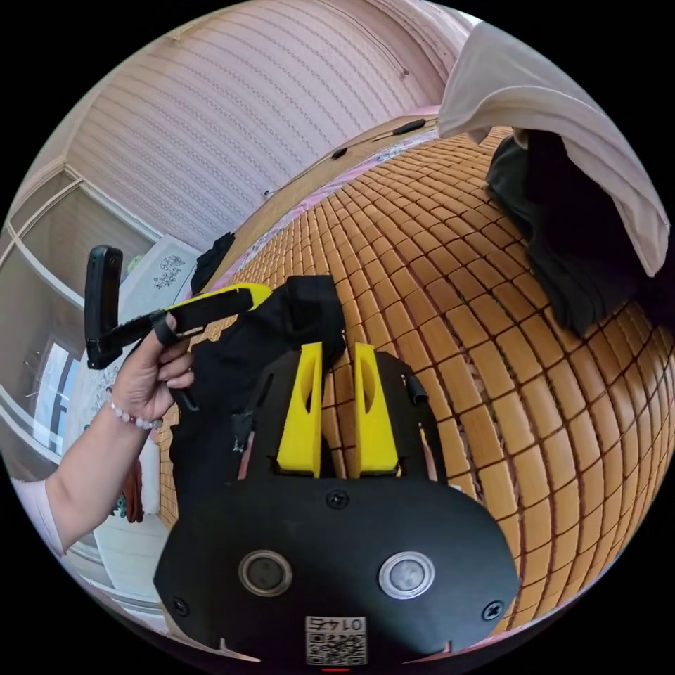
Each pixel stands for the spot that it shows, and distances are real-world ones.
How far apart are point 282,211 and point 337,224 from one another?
1.836 ft

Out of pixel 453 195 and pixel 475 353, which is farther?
pixel 453 195

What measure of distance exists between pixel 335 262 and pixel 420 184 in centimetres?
22.2

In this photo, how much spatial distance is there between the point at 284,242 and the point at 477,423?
55.4 cm

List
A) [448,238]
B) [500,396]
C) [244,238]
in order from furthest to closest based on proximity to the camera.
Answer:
[244,238]
[448,238]
[500,396]

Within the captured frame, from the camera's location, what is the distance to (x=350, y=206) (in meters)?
0.361

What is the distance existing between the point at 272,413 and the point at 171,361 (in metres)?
0.183

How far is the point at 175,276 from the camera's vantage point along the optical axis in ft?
4.004

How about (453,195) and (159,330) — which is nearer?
(159,330)

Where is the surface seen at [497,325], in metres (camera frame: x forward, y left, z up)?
(0.127, -0.128, 0.015)

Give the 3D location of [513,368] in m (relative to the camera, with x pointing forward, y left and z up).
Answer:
(0.108, -0.127, -0.018)

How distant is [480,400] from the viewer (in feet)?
0.376

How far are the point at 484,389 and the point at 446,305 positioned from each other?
0.081 metres

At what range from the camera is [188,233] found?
1.326m

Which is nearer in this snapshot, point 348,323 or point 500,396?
point 500,396

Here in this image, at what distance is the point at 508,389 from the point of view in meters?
0.105

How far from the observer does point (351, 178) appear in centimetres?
46.5

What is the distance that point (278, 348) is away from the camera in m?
0.274

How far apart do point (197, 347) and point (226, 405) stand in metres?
0.250

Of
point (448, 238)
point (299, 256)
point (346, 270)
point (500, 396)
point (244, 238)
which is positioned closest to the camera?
point (500, 396)

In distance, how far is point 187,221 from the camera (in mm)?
1234

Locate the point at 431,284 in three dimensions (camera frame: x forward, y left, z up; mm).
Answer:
(180, -94, 59)

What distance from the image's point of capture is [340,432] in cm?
17.3
